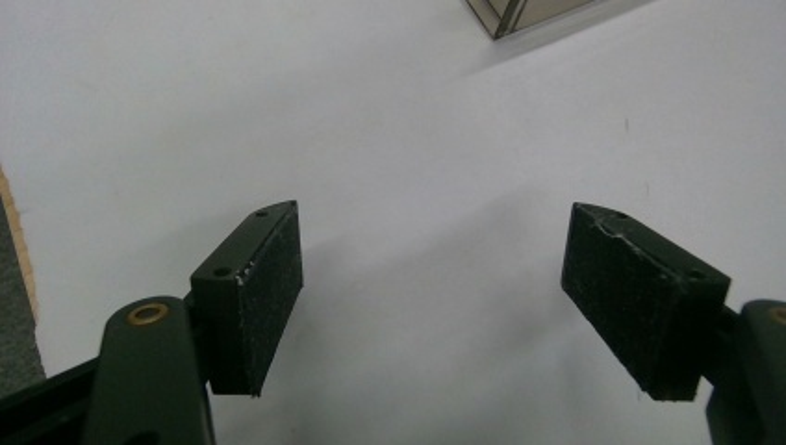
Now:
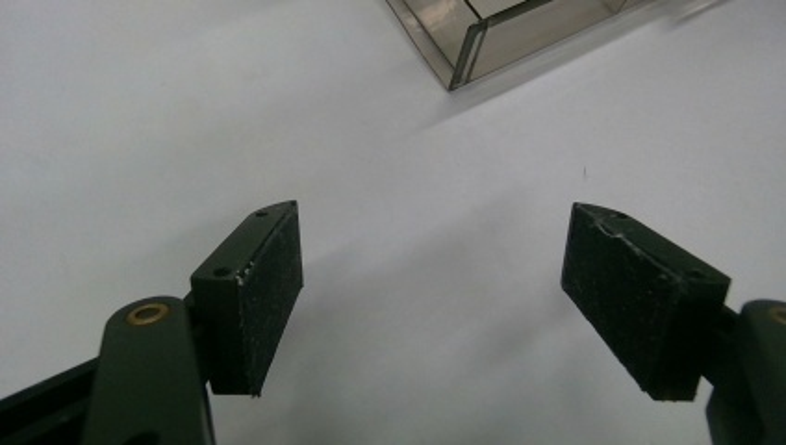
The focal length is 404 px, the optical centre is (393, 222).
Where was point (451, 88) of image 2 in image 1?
[496, 36]
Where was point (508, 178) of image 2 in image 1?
[550, 127]
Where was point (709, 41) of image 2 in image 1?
[762, 1]
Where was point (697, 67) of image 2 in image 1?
[748, 27]
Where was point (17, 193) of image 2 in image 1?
[71, 117]
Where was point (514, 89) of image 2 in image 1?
[558, 42]
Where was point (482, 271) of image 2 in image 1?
[521, 213]
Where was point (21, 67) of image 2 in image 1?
out of view
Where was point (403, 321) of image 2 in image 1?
[442, 256]
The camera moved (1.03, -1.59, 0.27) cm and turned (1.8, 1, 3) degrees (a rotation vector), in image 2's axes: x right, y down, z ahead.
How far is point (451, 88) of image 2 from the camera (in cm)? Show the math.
Match in image 1: (496, 36)
Lens distortion: small
With the camera's turn undone = (496, 36) rotated by (-1.8, -1, -3) degrees = (478, 47)
Disparity in y = 47 - 88 = -41 px
Pixels from centre = 47 - 222 = -175 px
Depth = (focal length × move down - pixels from centre × move ahead) / disparity = (404 × (-1.59) - (-175) × 0.27) / (-41) = (-642.36 - (-47.25)) / (-41) = -595.11 / (-41) = 14.5 cm
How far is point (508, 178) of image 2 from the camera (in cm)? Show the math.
Match in image 1: (550, 127)
Lens distortion: small
With the camera's turn undone = (550, 127) rotated by (-1.8, -1, -3) degrees = (536, 133)
Disparity in y = 133 - 178 = -45 px
Pixels from centre = 133 - 222 = -89 px
Depth = (focal length × move down - pixels from centre × move ahead) / disparity = (404 × (-1.59) - (-89) × 0.27) / (-45) = (-642.36 - (-24.03)) / (-45) = -618.33 / (-45) = 13.7 cm
